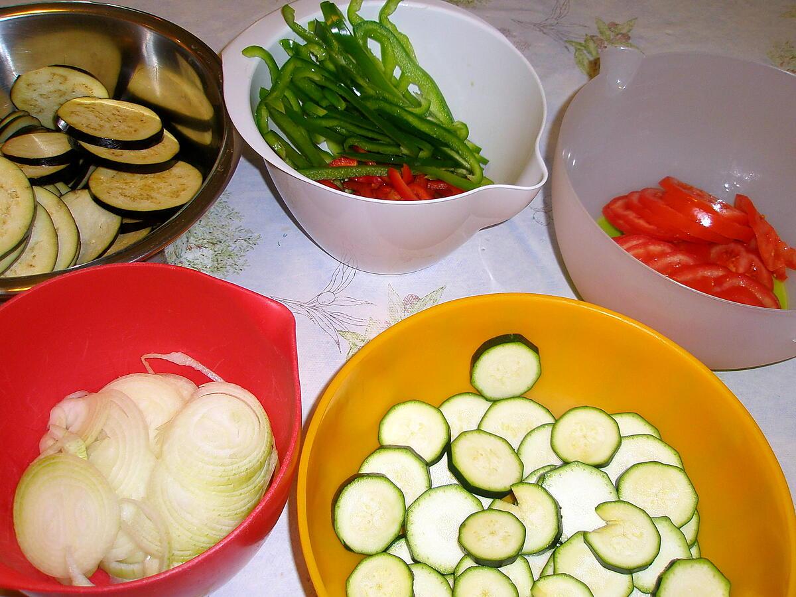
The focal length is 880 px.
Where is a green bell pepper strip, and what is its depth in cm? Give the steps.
Position in the image: (406, 67)
Opposite edges: (363, 20), (453, 122)
Span in pixels = sqrt((453 - 363)^2 + (122 - 20)^2) = 136 px
Actual span: about 10.4 cm
Depth = focal length * actual span / span in pixels = 880 * 10.4 / 136 = 67.3 cm
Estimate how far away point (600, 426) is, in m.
0.565
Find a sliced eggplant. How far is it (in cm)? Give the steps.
Position in the image: (144, 188)
Opposite edges: (91, 192), (200, 186)
Span in pixels = sqrt((200 - 91)^2 + (192 - 186)^2) = 109 px
Actual span: about 8.2 cm
Depth = focal length * actual span / span in pixels = 880 * 8.2 / 109 = 66.2 cm
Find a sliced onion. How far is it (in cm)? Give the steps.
Position in the image: (64, 517)
Opposite edges: (56, 454), (74, 578)
Span in pixels = sqrt((74 - 56)^2 + (578 - 454)^2) = 125 px
Actual span: about 7.0 cm
Depth = focal length * actual span / span in pixels = 880 * 7.0 / 125 = 49.3 cm
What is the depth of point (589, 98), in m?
0.660
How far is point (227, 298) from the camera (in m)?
0.538
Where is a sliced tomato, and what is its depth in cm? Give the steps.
Position in the image: (704, 199)
Opposite edges: (663, 179), (748, 220)
Span in pixels = sqrt((748 - 663)^2 + (220 - 179)^2) = 94 px
Actual span: about 7.2 cm
Depth = focal length * actual span / span in pixels = 880 * 7.2 / 94 = 67.4 cm
